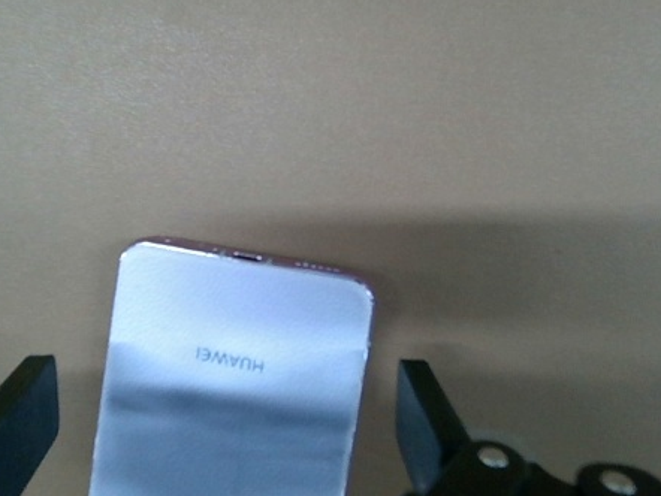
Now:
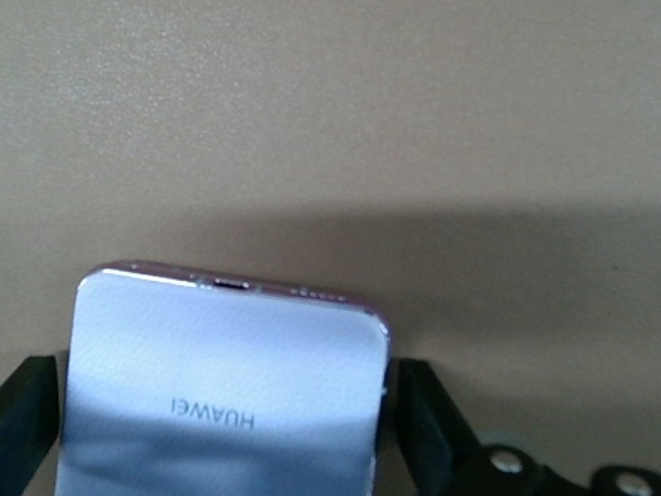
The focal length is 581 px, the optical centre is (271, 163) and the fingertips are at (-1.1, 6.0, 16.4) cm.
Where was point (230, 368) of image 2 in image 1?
[245, 324]
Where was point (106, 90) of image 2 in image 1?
[144, 94]
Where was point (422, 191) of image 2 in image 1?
[405, 186]
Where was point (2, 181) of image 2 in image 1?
[54, 167]
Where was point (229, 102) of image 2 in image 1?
[247, 107]
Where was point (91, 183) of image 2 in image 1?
[130, 171]
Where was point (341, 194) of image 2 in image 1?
[338, 187]
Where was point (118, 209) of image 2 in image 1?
[152, 194]
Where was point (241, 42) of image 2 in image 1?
[258, 58]
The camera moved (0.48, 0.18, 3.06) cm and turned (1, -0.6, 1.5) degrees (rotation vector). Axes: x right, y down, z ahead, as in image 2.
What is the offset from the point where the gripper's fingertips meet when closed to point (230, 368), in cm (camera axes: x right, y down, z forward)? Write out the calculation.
Match in image 1: (245, 324)
Lens distortion: small
Without the rotation = (245, 324) rotated by (-1, 0.6, -1.5) degrees = (255, 335)
Parallax in y = 335 - 368 = -33 px
Pixels from centre = 335 - 163 = 172 px
Depth = (focal length * move down - pixels from centre * move ahead) / parallax = (581 * 0.18 - 172 * 3.06) / (-33) = (104.58 - 526.32) / (-33) = -421.74 / (-33) = 12.8 cm
Right of the camera = (x - centre x) * depth / focal length = (230 - 271) * 12.8 / 581 = -0.9 cm
Down from the camera = (y - centre y) * depth / focal length = (368 - 163) * 12.8 / 581 = 4.5 cm
From the fingertips = (right, down, depth) - fingertips = (-0.9, 4.5, 12.8) - (-1.1, 6.0, 16.4) = (0.2, -1.5, -3.6) cm
Between the fingers? no
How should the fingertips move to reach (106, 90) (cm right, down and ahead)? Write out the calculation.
Match in image 1: (144, 94)
Lens distortion: small
Without the rotation = (144, 94) rotated by (-1, 0.6, -1.5) degrees = (149, 108)
Parallax in x = 149 - 106 = 43 px
Pixels from centre = 149 - 271 = -122 px
Depth = (focal length * move right - pixels from centre * move ahead) / parallax = (581 * 0.48 - (-122) * 3.06) / 43 = (278.88 - (-373.32)) / 43 = 652.2 / 43 = 15.2 cm
Right of the camera = (x - centre x) * depth / focal length = (106 - 271) * 15.2 / 581 = -4.3 cm
Down from the camera = (y - centre y) * depth / focal length = (90 - 163) * 15.2 / 581 = -1.9 cm
From the fingertips = (right, down, depth) - fingertips = (-4.3, -1.9, 15.2) - (-1.1, 6.0, 16.4) = (-3.2, -7.9, -1.2) cm
Between the fingers? no
